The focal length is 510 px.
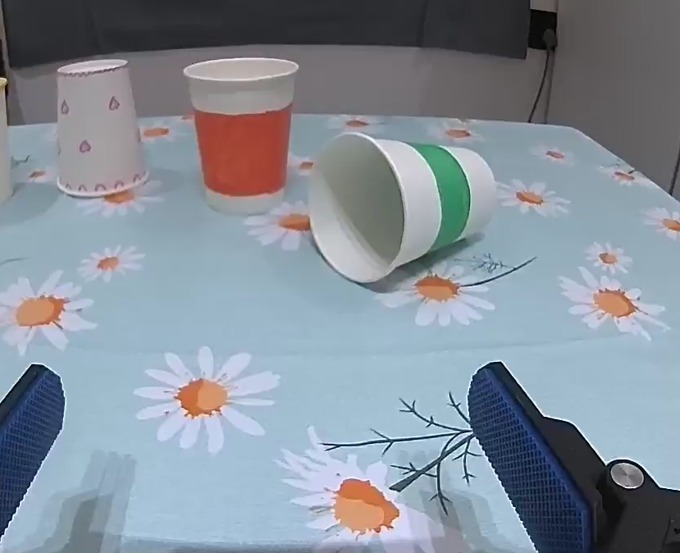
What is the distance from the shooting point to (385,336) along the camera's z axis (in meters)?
0.227

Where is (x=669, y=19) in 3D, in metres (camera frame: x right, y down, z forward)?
(0.540, -0.374, 0.593)

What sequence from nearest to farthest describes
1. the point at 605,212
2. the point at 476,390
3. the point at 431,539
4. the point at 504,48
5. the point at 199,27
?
1. the point at 476,390
2. the point at 431,539
3. the point at 605,212
4. the point at 199,27
5. the point at 504,48

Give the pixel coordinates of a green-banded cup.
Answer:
(400, 207)

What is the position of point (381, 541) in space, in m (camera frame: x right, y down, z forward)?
(0.016, 0.083, 0.142)

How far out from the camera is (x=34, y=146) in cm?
41.9

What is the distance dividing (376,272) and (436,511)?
0.138 metres

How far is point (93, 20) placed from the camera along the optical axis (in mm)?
860

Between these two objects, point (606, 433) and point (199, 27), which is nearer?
point (606, 433)

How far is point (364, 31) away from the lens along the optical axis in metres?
0.936

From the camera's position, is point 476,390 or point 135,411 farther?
point 135,411

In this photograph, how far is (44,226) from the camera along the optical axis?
0.289 metres

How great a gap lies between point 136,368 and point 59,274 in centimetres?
9.3

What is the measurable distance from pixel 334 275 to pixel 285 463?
0.121 meters

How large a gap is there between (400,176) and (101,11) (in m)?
0.951

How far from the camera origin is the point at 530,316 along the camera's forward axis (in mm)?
244

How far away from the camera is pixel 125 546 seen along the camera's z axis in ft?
0.426

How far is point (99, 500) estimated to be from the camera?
141mm
